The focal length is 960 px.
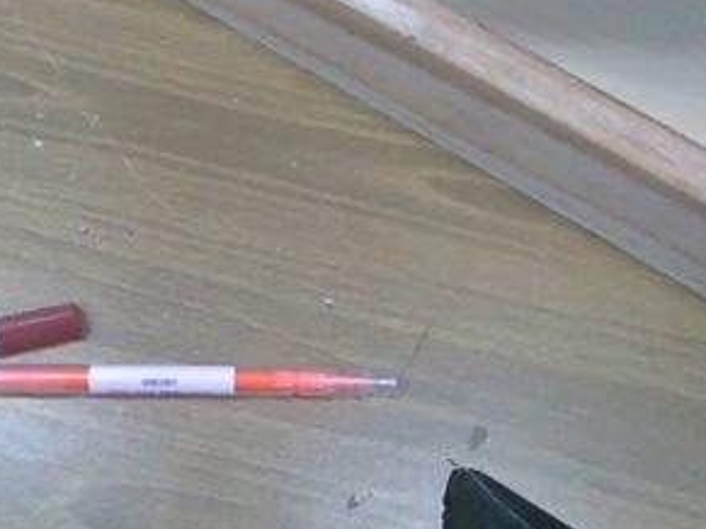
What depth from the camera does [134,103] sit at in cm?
34.9

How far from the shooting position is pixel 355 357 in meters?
0.326

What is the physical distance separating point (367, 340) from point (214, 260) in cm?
6.0

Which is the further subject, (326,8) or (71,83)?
(71,83)

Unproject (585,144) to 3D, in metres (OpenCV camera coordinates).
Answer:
(0.069, -0.035, 0.305)

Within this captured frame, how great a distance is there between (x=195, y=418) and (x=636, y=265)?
161 millimetres

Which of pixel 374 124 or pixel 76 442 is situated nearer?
pixel 76 442

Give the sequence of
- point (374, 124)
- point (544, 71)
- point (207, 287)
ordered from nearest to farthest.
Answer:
point (544, 71), point (207, 287), point (374, 124)

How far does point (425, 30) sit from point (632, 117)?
6.7cm

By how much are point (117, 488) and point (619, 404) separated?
17.0 centimetres

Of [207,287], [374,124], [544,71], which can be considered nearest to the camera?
[544,71]

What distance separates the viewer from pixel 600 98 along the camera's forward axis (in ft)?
1.001

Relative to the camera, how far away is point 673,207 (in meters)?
0.309

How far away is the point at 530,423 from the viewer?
32.5 cm

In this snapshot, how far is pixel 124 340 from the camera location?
0.321 metres

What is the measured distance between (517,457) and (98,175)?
0.576 feet

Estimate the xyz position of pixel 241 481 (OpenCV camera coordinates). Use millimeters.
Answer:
(-37, 72, 309)

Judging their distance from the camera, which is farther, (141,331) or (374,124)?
(374,124)

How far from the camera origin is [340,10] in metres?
0.315

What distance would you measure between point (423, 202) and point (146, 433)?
126 mm

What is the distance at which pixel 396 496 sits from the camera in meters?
0.313

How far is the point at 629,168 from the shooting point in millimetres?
304

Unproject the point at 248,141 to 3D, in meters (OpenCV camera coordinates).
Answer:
(-0.038, -0.044, 0.348)
